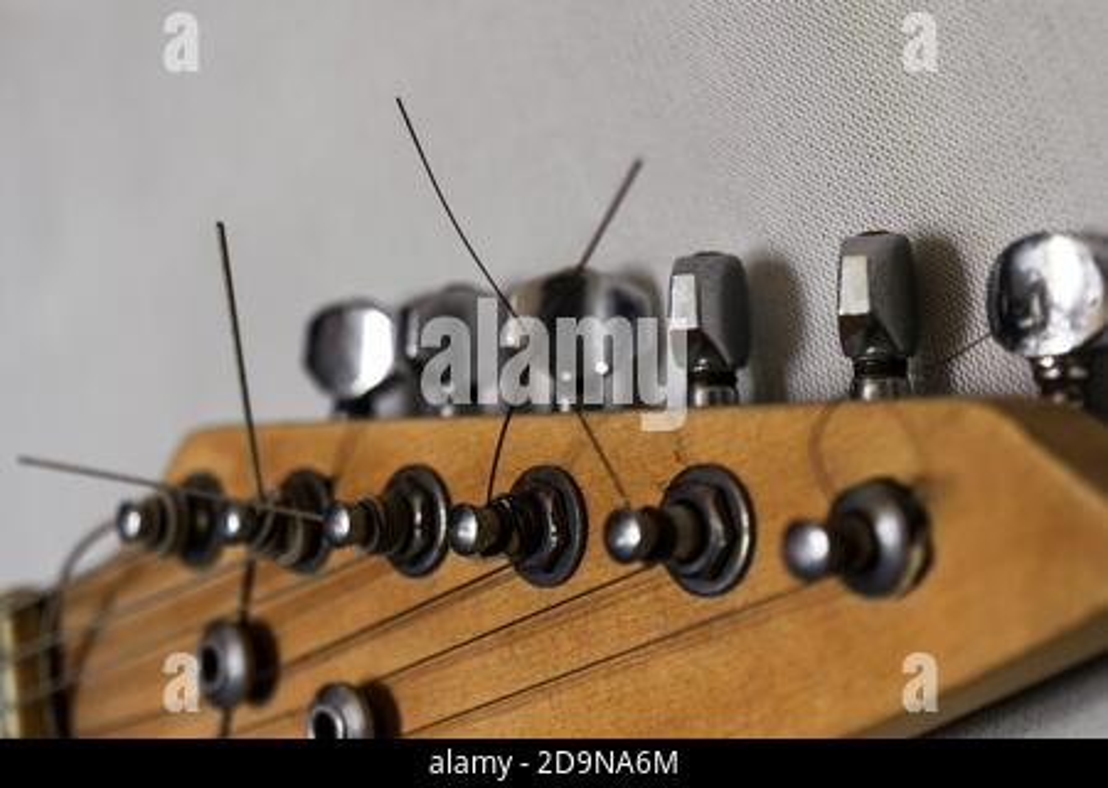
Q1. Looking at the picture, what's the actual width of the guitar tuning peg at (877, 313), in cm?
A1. 1.1 cm

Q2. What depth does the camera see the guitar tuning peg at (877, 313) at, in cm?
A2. 33.1 cm

